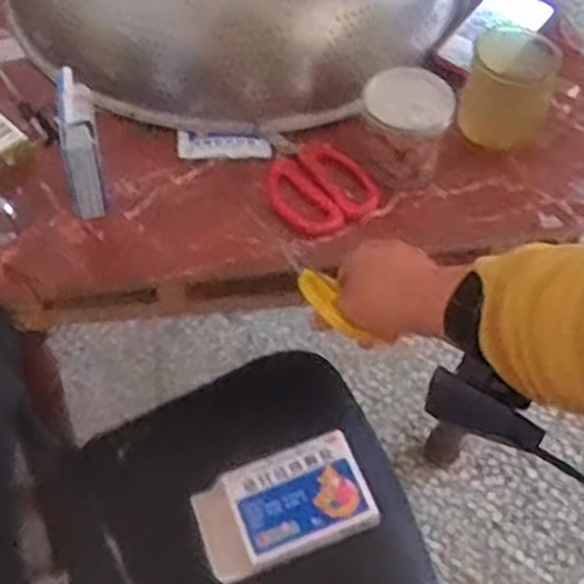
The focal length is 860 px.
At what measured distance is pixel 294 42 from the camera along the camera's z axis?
844mm

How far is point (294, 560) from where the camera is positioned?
88.3 centimetres

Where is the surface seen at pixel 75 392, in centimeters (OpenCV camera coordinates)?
(-36.2, 16.7, 143.8)

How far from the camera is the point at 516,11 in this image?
97.2 cm

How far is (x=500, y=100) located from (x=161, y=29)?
357 mm

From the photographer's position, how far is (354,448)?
0.917 meters

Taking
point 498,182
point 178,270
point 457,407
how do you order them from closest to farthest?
point 457,407
point 178,270
point 498,182

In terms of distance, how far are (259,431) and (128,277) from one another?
0.259 meters

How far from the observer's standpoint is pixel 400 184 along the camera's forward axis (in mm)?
844

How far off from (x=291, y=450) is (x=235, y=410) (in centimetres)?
7.9

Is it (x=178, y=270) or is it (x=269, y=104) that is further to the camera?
(x=269, y=104)

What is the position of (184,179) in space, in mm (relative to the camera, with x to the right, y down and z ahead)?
(-106, -111, 839)

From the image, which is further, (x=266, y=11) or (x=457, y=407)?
(x=266, y=11)

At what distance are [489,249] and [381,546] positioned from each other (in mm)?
324

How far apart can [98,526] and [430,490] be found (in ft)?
2.082

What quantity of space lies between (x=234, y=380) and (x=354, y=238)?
24.1 centimetres

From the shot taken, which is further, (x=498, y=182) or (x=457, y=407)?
(x=498, y=182)

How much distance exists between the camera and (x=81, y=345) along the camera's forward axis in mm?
1463

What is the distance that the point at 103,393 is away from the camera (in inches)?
56.80

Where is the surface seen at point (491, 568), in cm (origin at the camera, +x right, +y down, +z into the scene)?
(29.3, 40.4, 129.8)

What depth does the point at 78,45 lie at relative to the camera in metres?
0.883

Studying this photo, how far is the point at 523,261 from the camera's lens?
461 mm

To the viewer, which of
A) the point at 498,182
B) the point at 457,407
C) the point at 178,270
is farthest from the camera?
the point at 498,182
